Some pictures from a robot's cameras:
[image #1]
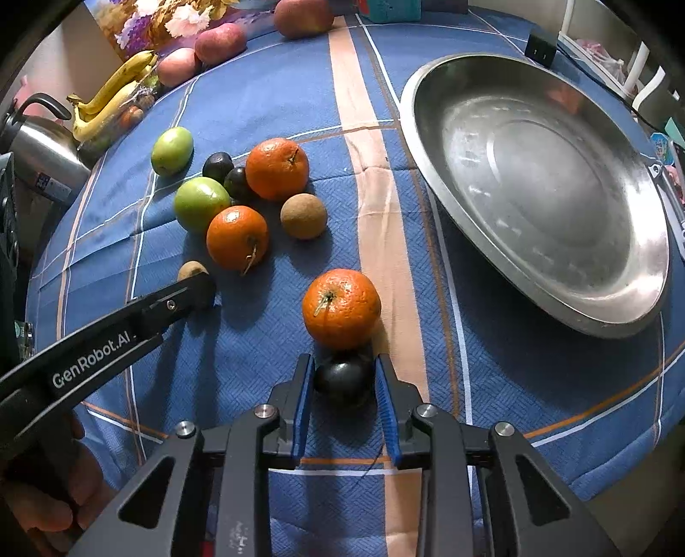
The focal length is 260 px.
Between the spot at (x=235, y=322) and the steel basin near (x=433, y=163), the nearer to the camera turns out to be the steel basin near (x=433, y=163).
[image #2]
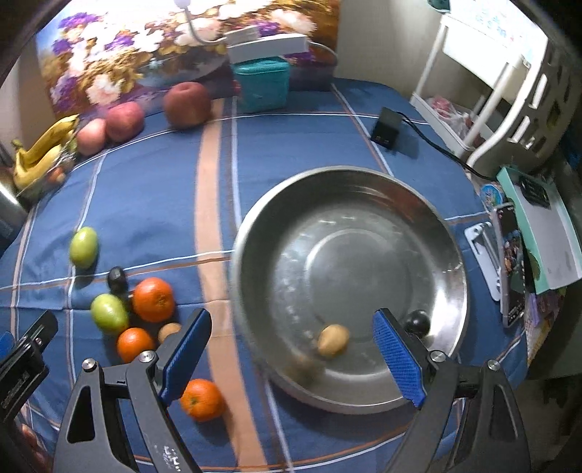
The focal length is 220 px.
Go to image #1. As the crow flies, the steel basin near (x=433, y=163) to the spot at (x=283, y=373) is 5.3 inches.
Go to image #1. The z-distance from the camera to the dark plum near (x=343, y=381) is 4.4 inches.
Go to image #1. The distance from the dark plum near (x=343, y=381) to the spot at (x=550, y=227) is 6.1 inches.
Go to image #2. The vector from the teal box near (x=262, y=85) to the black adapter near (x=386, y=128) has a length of 7.5 inches.
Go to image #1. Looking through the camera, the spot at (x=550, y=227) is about 4.8 inches away.
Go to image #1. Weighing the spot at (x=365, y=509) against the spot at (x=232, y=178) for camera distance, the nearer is the spot at (x=365, y=509).
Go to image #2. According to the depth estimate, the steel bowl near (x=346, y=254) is 8.6 inches from the camera.
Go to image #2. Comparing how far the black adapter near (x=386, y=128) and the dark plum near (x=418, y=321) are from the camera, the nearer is the dark plum.
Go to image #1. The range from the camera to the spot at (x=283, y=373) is 5.3 inches.
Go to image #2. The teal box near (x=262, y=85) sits 10.3 inches from the camera.
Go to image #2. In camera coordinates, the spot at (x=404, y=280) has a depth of 8.3 inches.
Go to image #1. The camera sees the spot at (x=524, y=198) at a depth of 5.1 inches.
